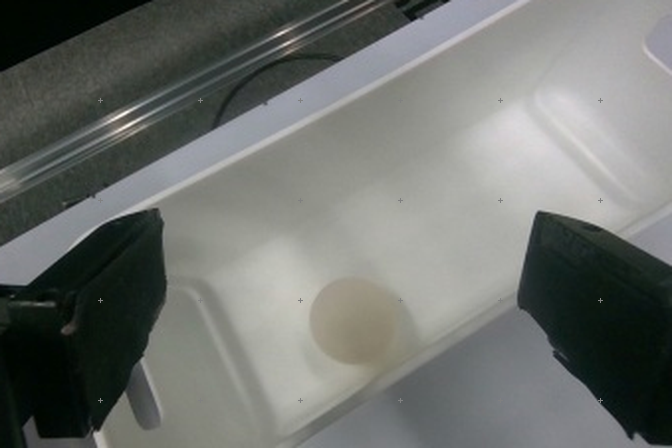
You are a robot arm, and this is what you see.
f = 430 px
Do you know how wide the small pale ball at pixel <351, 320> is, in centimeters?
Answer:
It measures about 4.5 centimeters.
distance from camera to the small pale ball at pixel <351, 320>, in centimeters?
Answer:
Around 22.8 centimeters.
